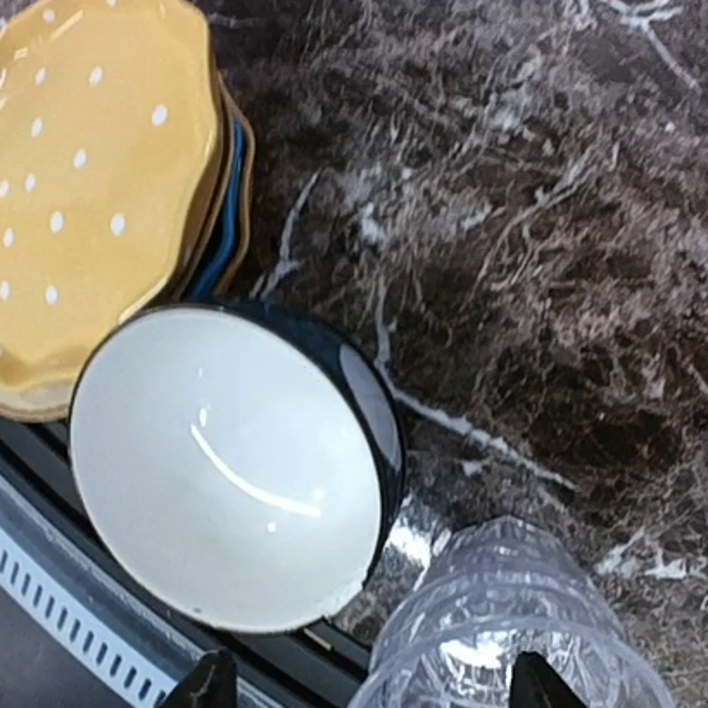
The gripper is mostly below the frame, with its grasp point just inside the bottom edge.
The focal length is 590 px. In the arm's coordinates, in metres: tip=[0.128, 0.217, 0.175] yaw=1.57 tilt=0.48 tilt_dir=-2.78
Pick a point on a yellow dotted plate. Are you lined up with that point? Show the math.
Yellow dotted plate: pixel (73, 173)
Going straight down, the gripper lands at: (443, 499)
Gap right in the picture ≈ -0.152 m
Gap up in the picture ≈ 0.144 m
Picture right, in the arm's axes = (cos(yaw), sin(yaw)) = (cos(1.57), sin(1.57)) = (0.001, 1.000)
Picture up, in the arm's axes = (-sin(yaw), cos(yaw)) = (-1.000, 0.001)
Move = gap right * picture right + gap up * picture up = -0.152 * (0.001, 1.000) + 0.144 * (-1.000, 0.001) = (-0.144, -0.152) m
Target = tip + move = (0.128, 0.217) + (-0.144, -0.152) = (-0.016, 0.065) m
Length of the move = sqrt((-0.144)^2 + (-0.152)^2) = 0.209 m
Lined up (within 0.02 m)? 0.209 >= 0.02, so no
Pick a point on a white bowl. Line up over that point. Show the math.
White bowl: pixel (227, 467)
Going straight down, the gripper lands at: (443, 499)
Gap right in the picture ≈ -0.061 m
Gap up in the picture ≈ 0.026 m
Picture right, in the arm's axes = (cos(yaw), sin(yaw)) = (cos(1.57), sin(1.57)) = (0.001, 1.000)
Picture up, in the arm's axes = (-sin(yaw), cos(yaw)) = (-1.000, 0.001)
Move = gap right * picture right + gap up * picture up = -0.061 * (0.001, 1.000) + 0.026 * (-1.000, 0.001) = (-0.026, -0.061) m
Target = tip + move = (0.128, 0.217) + (-0.026, -0.061) = (0.102, 0.156) m
Length of the move = sqrt((-0.026)^2 + (-0.061)^2) = 0.066 m
Lined up to begin with (within 0.02 m)? 0.066 >= 0.02, so no
